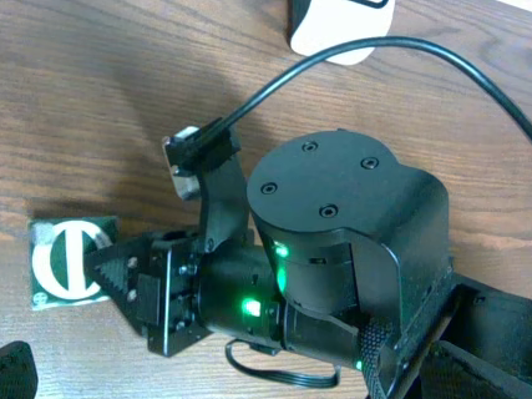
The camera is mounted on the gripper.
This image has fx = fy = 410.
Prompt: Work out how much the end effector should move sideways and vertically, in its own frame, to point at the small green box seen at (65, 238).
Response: left: 11.4 centimetres, down: 6.5 centimetres

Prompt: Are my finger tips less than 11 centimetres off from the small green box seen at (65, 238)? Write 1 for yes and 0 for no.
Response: 0

